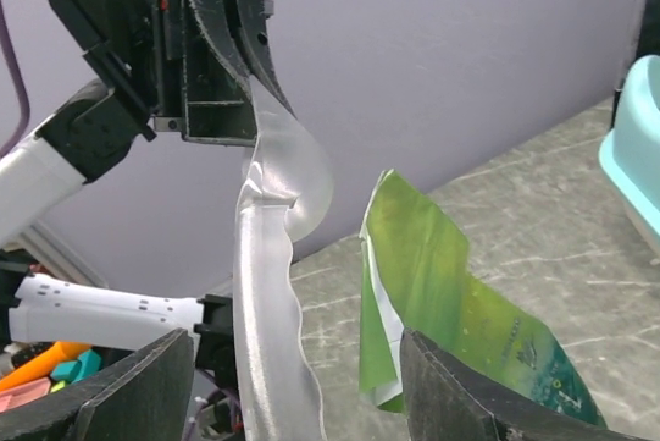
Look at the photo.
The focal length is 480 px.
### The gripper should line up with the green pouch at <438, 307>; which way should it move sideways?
right

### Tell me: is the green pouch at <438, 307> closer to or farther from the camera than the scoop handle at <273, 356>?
farther

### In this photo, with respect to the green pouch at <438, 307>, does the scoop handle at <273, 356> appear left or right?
left

